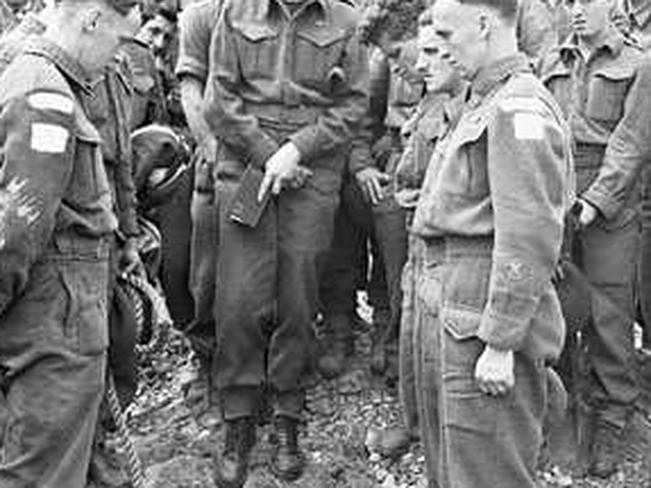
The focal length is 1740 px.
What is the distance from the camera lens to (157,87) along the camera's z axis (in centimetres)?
910

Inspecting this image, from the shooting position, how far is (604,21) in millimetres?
8463

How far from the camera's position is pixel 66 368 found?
20.0ft

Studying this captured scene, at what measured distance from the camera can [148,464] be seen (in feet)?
29.7

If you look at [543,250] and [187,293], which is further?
[187,293]

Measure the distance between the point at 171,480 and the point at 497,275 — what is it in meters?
3.27

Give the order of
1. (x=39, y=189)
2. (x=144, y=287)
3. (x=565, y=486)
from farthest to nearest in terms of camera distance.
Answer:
(x=565, y=486) → (x=144, y=287) → (x=39, y=189)

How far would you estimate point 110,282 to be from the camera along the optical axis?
651cm

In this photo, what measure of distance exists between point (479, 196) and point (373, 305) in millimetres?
3248

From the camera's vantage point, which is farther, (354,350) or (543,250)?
(354,350)

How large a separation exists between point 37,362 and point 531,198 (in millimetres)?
1812

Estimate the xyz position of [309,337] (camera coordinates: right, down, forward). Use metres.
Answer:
(-0.08, 0.47, 8.80)

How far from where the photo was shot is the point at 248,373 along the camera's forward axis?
28.6ft

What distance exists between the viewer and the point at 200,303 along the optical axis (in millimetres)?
8883

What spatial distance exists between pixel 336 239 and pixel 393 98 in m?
0.81

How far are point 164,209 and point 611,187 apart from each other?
2.48 metres

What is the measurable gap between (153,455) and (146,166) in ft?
6.14

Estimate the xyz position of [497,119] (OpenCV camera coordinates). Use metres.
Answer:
(0.62, -0.45, 6.21)

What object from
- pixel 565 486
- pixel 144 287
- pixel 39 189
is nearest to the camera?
pixel 39 189

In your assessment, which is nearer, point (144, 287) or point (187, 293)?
point (144, 287)

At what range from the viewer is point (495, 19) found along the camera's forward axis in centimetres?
640

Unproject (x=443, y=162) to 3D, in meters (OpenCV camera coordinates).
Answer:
(0.44, -0.30, 6.49)

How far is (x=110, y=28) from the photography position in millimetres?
6112
